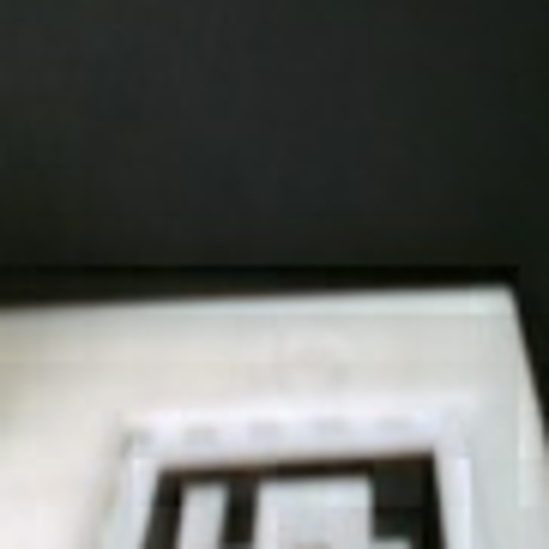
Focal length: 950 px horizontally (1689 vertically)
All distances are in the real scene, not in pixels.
distance point 3,340 and point 328,202
No need to be exact. Answer in a sentence.
The vector from point 3,340 to point 328,202 has a length of 3cm.
distance point 461,232 and point 214,117
No need to be exact. Answer in a sentence.
The vector from point 461,232 to point 214,117 has a length of 2cm.
distance point 497,69 and point 268,129
No need to be exact. Answer in a sentence.
The vector from point 497,69 to point 268,129 has a length of 2cm.
Give me the range from the camera to point 268,129. No need to be exact. Answer in a sentence.
The z-distance from the camera to point 268,129 is 9cm.
Estimate the camera's range to point 491,196. No need to be exact. Answer in a sentence.
The z-distance from the camera to point 491,196 is 9cm.
Estimate the distance between the camera and point 3,340. No need to be exact. Answer in a sentence.
The depth of point 3,340 is 9cm.
